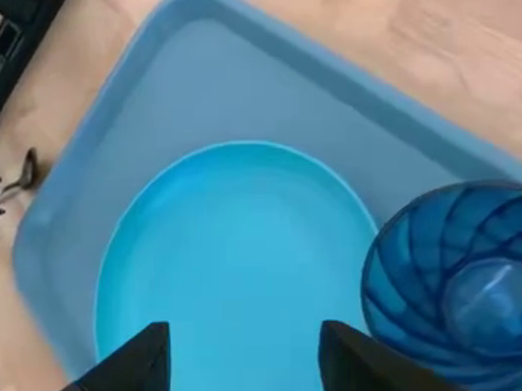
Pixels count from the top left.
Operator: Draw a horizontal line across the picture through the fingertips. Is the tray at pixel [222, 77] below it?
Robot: no
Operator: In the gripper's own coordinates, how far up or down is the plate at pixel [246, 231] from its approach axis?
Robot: down: 0.057m
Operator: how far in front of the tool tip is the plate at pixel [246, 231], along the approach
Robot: 0.261m
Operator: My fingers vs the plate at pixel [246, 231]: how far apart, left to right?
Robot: right: 0.028m
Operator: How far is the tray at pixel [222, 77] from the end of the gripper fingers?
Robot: 0.354m
